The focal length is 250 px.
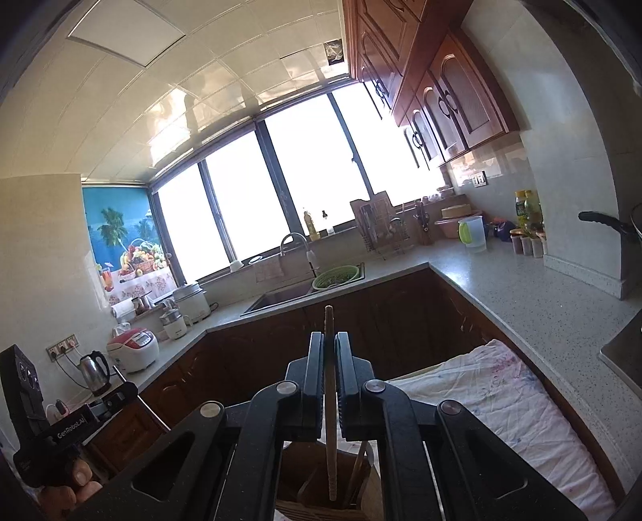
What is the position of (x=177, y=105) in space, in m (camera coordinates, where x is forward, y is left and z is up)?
(1.131, 0.995, 1.133)

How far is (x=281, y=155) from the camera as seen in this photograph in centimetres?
187.1

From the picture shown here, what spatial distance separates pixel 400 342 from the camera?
1.304 metres

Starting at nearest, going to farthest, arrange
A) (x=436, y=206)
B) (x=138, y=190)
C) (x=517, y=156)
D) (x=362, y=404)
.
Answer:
(x=362, y=404) → (x=517, y=156) → (x=436, y=206) → (x=138, y=190)

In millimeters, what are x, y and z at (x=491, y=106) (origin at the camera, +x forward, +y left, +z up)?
(506, -519, 528)

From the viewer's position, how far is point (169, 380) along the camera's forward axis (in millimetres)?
1034

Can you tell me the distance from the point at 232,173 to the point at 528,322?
225.7 cm

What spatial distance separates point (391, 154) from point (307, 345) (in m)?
1.545

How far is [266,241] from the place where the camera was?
2.062 m

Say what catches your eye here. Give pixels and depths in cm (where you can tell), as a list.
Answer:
- grey L-shaped counter [522,288]: 55.7 cm
- wooden chopstick-like stick [330,320]

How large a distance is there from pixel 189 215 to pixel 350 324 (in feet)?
6.032

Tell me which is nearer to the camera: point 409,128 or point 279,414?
point 279,414

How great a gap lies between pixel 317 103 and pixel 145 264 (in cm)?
207.2

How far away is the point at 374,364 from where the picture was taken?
135.8cm

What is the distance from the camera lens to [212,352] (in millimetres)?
1452

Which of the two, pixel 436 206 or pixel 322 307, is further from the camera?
pixel 436 206

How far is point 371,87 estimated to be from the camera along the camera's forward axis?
135.5cm

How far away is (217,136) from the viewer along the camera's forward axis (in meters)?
1.840
